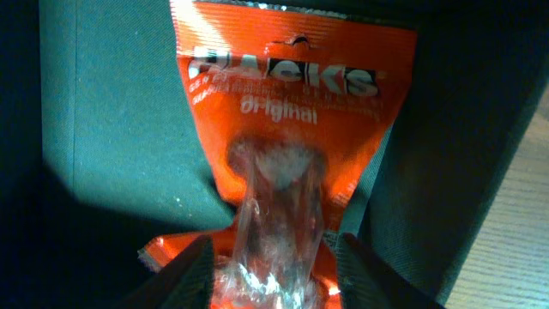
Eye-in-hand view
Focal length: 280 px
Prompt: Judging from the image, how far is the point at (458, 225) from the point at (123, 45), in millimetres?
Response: About 168 mm, straight-line.

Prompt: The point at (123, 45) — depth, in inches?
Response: It's 5.7 in away.

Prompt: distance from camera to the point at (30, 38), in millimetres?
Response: Looks like 137 mm.

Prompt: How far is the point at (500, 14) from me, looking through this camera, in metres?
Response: 0.085 m, roughly.

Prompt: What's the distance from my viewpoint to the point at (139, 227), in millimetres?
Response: 172 mm, roughly.

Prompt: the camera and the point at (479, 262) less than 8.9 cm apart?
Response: no

